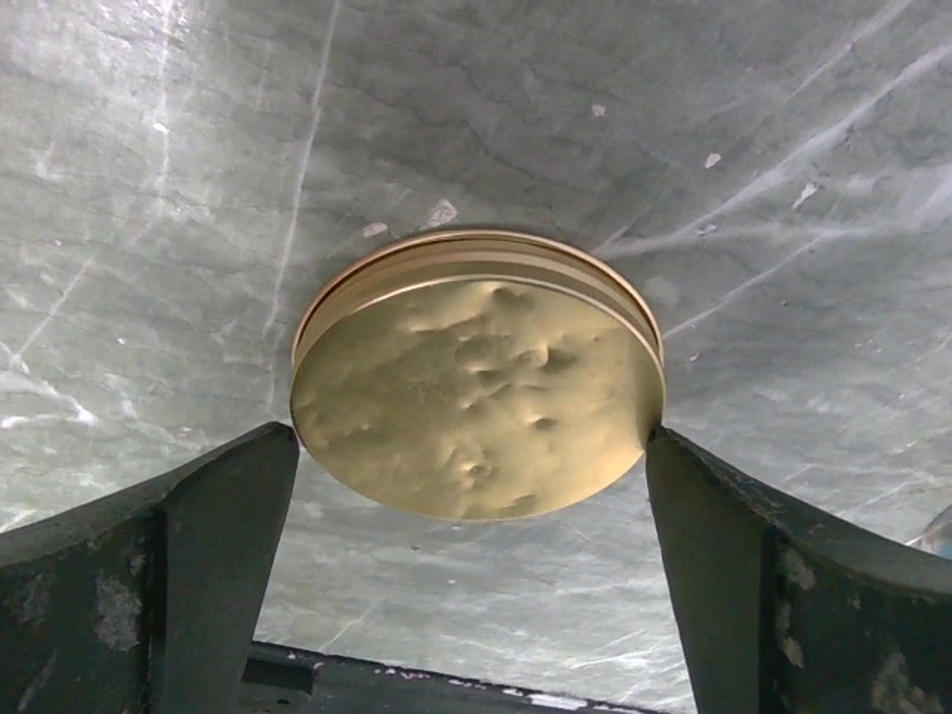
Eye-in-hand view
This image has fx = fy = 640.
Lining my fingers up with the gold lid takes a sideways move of 0.3 centimeters to the right.
